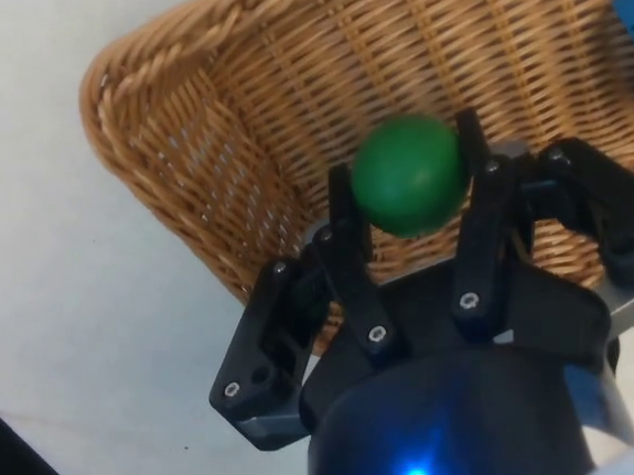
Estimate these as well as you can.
Could you tell me how far apart point <550, 90> and point <100, 87> really are? Measure in centimetres.
I'd say 17.3 cm.
Could you estimate how far point <368, 8> is from the camera? Measure in centimetres.
About 25.5 cm from the camera.
What's the z-distance of point <550, 90> from the camera? Measure in centimetres.
About 27.3 cm from the camera.
What is the true 3D distance from point <493, 73> to point <70, 4>? Measure in centimetres.
approx 17.3 cm
Relative to point <580, 130>, how far back does point <119, 301> sit? Measure in centimetres.
The gap is 11.6 cm.
How much distance separates the camera from point <100, 87>? Measure in centimetres.
Roughly 22.4 cm.
What is the depth value of point <493, 73>? Measure in centimetres.
That's 26.9 cm.
